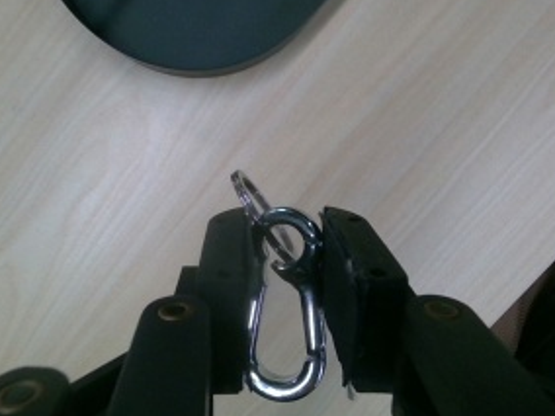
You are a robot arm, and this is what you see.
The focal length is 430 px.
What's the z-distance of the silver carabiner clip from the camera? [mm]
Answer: 257 millimetres
